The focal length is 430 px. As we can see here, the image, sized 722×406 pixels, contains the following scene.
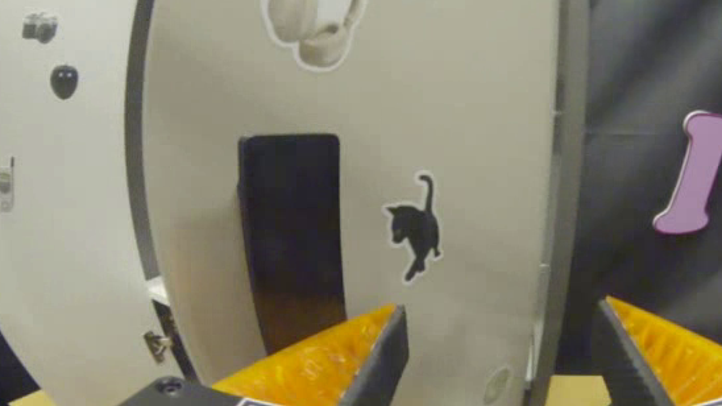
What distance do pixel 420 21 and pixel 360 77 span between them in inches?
1.78

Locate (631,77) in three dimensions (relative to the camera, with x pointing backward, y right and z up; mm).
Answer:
(-655, 513, 271)

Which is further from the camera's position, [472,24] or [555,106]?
[555,106]

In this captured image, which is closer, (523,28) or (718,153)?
(523,28)

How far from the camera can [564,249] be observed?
0.922 ft

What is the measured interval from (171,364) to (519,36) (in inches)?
26.16

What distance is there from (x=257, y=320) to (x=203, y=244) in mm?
40

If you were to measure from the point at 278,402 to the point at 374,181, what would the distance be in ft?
0.369

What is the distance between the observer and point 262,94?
0.144 metres

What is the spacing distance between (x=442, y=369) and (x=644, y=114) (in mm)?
719

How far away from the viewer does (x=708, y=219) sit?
2.151 feet

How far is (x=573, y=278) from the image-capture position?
0.796 m

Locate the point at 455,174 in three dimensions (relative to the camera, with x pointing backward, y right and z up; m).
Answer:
(-0.214, 0.049, 0.016)

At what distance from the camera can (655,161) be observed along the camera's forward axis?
26.62 inches

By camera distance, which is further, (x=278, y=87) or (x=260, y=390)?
(x=278, y=87)

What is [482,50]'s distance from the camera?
0.204m

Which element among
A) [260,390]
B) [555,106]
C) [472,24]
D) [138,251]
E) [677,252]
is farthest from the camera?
[677,252]

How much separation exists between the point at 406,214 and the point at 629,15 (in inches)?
30.34

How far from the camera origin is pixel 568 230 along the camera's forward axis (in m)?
0.276

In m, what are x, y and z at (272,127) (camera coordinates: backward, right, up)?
(-0.148, -0.033, 0.029)

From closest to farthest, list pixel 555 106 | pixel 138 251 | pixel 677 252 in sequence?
pixel 555 106, pixel 138 251, pixel 677 252

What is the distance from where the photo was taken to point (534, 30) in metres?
0.225

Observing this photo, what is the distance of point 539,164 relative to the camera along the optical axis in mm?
260
